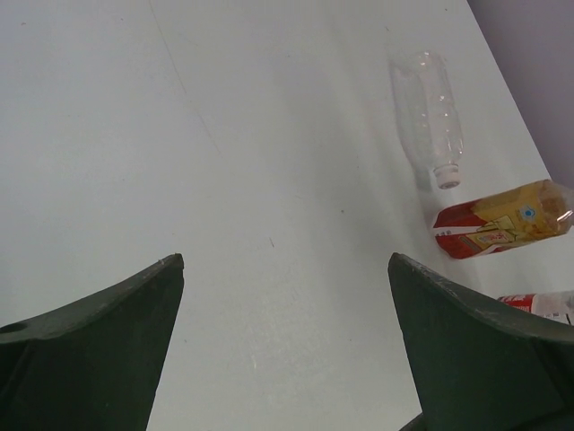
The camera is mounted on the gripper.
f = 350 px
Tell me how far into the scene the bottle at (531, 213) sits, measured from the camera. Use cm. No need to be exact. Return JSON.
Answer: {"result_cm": 38}
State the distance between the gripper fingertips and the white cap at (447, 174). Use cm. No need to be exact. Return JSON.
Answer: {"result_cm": 39}
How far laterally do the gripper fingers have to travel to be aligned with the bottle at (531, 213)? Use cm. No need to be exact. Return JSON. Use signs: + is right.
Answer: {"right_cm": 27}
